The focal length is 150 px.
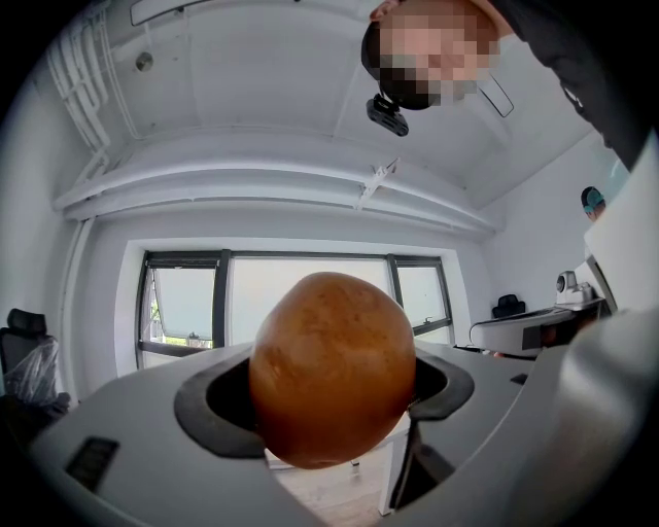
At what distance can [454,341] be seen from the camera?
1.59m

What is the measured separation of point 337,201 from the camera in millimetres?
1062

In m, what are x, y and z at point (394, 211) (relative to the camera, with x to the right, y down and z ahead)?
(0.549, -0.454, 1.218)

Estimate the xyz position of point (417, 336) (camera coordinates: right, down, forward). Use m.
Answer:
(0.982, 0.794, 1.521)

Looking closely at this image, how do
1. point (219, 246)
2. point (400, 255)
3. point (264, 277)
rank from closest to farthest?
1. point (219, 246)
2. point (264, 277)
3. point (400, 255)

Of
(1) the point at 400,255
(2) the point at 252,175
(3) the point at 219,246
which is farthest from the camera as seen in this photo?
(1) the point at 400,255

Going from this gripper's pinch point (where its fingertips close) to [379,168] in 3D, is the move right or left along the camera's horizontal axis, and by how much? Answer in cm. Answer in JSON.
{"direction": "right", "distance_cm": 28.2}

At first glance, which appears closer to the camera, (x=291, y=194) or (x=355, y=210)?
(x=291, y=194)

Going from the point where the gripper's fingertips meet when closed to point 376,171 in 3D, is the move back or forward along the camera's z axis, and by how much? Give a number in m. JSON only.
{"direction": "forward", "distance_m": 0.726}

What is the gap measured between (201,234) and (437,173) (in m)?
3.01

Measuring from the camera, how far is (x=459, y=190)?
78.03 inches

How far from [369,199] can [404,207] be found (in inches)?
12.86

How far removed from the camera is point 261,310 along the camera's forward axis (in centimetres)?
123.9

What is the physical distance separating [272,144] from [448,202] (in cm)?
169.5

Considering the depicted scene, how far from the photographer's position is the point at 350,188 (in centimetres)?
100.8

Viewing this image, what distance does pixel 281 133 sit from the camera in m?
1.32

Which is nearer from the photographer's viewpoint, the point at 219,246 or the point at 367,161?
the point at 219,246

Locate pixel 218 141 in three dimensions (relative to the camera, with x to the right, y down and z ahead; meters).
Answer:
(-1.080, -1.210, 1.085)

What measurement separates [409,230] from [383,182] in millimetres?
778

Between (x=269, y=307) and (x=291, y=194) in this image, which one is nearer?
(x=291, y=194)

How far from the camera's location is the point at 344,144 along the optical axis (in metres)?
1.50

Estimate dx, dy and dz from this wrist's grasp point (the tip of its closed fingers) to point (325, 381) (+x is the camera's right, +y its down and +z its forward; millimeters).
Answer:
(-10, -6, -55)

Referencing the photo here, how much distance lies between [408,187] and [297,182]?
2.484 feet

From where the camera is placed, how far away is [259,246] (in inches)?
47.89

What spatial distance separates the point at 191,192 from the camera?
74.4 centimetres

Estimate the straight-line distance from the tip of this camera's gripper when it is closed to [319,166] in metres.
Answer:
0.90

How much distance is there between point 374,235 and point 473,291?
5.292ft
